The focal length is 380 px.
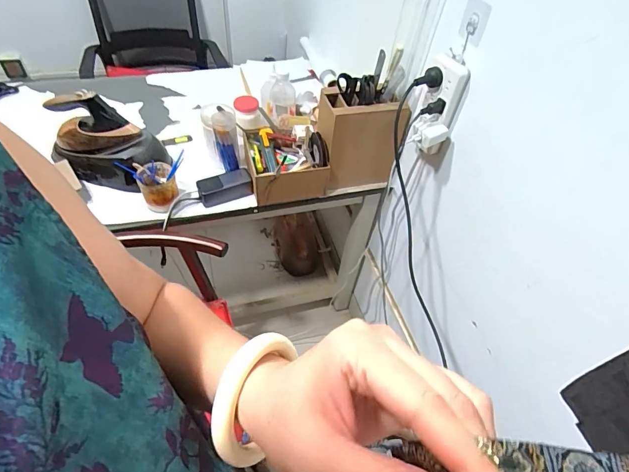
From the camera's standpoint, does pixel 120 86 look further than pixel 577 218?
Yes

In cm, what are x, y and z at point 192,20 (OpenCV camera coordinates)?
(-47.6, -84.1, 148.4)

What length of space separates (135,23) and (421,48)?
4.080 feet

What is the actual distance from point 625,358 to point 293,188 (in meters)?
0.687

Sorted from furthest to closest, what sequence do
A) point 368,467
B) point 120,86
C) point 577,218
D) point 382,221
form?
point 120,86 → point 382,221 → point 577,218 → point 368,467

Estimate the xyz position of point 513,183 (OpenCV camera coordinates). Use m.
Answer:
(0.432, -0.115, 0.830)

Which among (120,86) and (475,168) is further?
(120,86)

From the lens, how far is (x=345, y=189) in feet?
3.247

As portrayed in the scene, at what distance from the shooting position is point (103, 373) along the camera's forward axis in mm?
194

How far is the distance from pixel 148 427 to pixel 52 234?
0.113m

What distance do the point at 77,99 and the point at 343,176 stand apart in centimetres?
63.2

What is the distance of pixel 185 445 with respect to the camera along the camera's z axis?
21.7 centimetres

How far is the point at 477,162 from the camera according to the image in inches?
32.08

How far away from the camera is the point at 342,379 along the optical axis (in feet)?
0.559

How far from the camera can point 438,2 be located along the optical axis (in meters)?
0.720

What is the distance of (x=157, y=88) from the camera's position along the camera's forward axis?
1.187m

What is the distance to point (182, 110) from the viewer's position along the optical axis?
1132mm

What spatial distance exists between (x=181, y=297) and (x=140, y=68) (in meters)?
1.632

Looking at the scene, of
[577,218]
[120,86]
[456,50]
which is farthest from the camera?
[120,86]

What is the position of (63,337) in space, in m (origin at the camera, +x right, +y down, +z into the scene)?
(-0.120, 0.048, 0.181)

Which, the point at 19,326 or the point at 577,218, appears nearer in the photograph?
the point at 19,326

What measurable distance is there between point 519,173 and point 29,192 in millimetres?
866

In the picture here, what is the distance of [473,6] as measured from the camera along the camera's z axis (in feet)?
2.082
